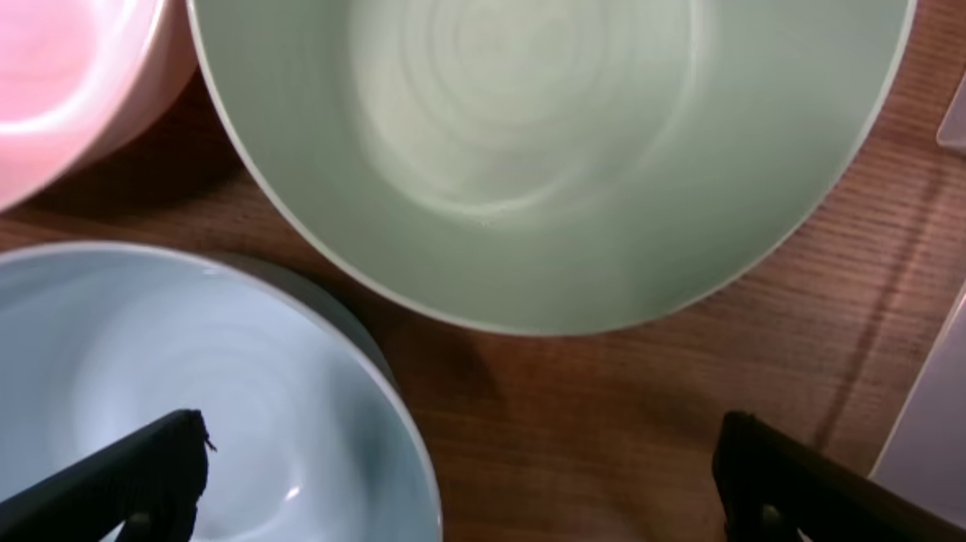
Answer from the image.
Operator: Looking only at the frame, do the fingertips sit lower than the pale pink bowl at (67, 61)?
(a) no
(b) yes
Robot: b
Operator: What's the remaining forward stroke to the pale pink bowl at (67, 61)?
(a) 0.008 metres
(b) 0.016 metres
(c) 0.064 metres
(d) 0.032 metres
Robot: c
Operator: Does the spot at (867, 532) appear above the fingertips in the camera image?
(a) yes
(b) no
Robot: b
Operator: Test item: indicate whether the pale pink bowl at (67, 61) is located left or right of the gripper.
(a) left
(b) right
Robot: a
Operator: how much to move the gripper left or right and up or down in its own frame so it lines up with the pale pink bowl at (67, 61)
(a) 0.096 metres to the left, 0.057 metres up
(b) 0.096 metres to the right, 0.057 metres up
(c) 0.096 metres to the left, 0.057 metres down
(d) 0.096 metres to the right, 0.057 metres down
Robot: a
